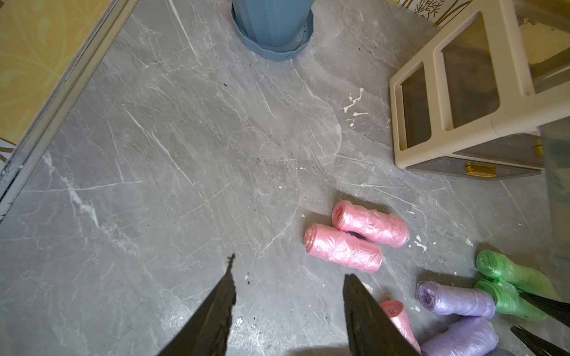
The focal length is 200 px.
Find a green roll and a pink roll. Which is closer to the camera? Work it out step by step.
Green roll: at (511, 304), depth ≈ 29.2 cm
Pink roll: at (329, 244), depth ≈ 24.8 cm
Depths: 24.8 < 29.2
Closer: pink roll
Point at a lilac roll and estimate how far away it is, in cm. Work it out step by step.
Position in the image: (444, 299)
Endpoints: (417, 295), (495, 307)
Span in the image = √((495 - 417)² + (307 - 295)²) = 79 px
Actual span ≈ 11.0 cm
Distance = focal length × actual span / span in the image = 200 × 11.0 / 79 = 27.8 cm
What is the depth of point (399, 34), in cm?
39.8
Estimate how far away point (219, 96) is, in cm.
28.9
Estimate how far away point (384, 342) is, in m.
0.06
